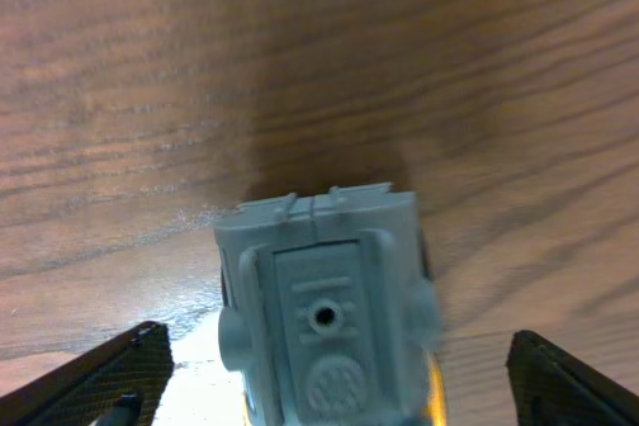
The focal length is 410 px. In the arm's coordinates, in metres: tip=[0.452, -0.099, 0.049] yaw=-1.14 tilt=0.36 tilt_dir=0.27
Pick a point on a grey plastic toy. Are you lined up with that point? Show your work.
Grey plastic toy: pixel (330, 323)
Spot straight below the gripper: (335, 359)
Gap right in the picture ≈ -0.002 m
Gap up in the picture ≈ 0.013 m
Picture right, in the arm's axes = (cos(yaw), sin(yaw)) = (cos(-1.14), sin(-1.14)) = (0.418, -0.909)
Picture up, in the arm's axes = (-sin(yaw), cos(yaw)) = (0.909, 0.418)
Move = gap right × picture right + gap up × picture up = -0.002 × (0.418, -0.909) + 0.013 × (0.909, 0.418) = (0.011, 0.007) m
New position = tip + move = (0.452, -0.099) + (0.011, 0.007) = (0.463, -0.092) m
Distance to move = √(0.011² + 0.007²) = 0.013 m
Lined up (within 0.02 m)? 0.013 < 0.02, so yes
